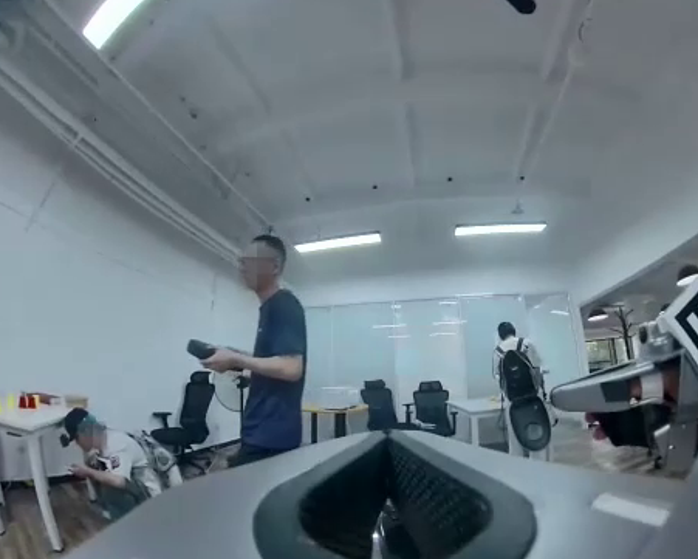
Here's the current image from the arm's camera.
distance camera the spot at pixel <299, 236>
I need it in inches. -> Approx. 175.5 inches.
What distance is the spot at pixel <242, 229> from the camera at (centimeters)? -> Approx. 393.8 centimeters.
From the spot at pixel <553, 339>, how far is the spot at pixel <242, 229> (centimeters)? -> Approx. 569.7 centimeters.
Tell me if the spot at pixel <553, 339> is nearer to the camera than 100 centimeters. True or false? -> False.
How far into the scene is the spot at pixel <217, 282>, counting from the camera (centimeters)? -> Approx. 348.0 centimeters.
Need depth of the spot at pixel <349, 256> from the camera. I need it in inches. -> Approx. 183.3 inches.
